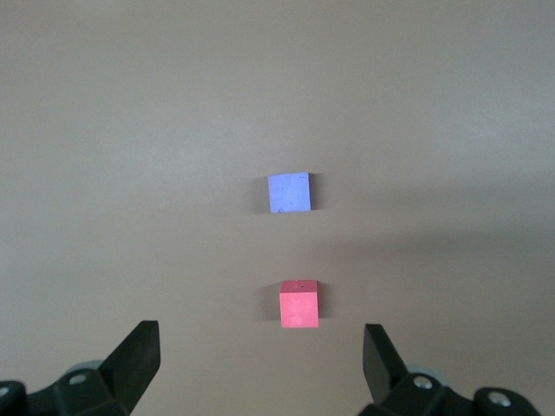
* **est. distance point <12, 203> to the pinkish-red cube at <299, 304>:** 554 mm
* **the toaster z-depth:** Not in view
* **camera range to the purple-blue cube:** 533 mm
* **distance point <251, 381> to point <226, 165>:** 398 mm
* **camera-to-point <485, 306> distance:** 581 mm
